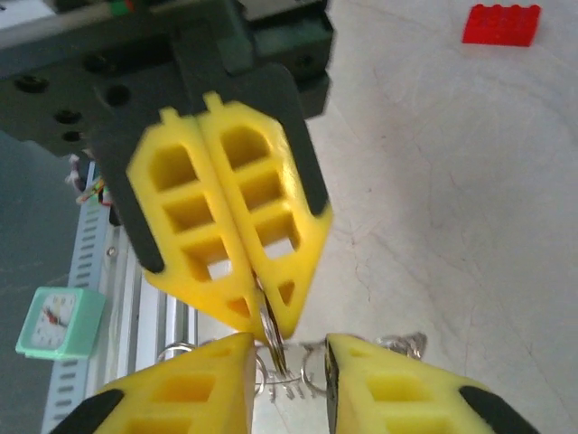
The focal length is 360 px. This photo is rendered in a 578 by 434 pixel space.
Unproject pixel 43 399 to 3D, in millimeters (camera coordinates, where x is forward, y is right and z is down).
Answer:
(328, -225, 168)

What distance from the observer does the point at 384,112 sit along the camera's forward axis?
362mm

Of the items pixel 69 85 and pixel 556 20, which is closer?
pixel 69 85

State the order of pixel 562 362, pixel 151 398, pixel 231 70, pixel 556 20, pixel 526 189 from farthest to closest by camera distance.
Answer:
pixel 556 20 → pixel 526 189 → pixel 562 362 → pixel 231 70 → pixel 151 398

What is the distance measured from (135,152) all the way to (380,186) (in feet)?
0.901

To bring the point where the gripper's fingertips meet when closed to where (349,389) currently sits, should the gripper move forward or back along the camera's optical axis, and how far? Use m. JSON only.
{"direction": "back", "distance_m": 0.026}

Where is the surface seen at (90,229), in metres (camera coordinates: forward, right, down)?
(0.397, -0.218, 0.012)

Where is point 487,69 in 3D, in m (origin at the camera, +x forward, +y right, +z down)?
(0.352, 0.202, -0.149)

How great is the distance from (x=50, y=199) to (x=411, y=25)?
18.84 inches

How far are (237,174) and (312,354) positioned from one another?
0.232 meters

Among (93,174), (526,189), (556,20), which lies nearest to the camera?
(526,189)

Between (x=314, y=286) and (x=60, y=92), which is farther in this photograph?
(x=314, y=286)

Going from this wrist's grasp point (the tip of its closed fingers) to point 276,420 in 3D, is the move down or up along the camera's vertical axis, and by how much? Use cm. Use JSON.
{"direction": "down", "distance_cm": 12.0}

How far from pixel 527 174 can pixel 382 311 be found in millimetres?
170

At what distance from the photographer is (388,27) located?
410 mm

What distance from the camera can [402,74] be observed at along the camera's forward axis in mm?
376

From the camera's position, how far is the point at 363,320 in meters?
0.284

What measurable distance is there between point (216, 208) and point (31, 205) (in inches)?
18.20

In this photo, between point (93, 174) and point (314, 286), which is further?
point (93, 174)

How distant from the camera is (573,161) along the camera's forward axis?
0.959 feet

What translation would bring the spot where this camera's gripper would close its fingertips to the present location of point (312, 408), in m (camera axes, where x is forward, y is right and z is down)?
(0.174, 0.019, 0.108)

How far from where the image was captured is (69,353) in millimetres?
310

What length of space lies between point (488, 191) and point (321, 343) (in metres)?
0.190

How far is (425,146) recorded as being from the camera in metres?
0.333

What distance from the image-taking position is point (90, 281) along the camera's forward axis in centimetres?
36.7

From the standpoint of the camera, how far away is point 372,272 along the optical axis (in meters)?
0.297

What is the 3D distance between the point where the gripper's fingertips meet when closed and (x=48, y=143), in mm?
92
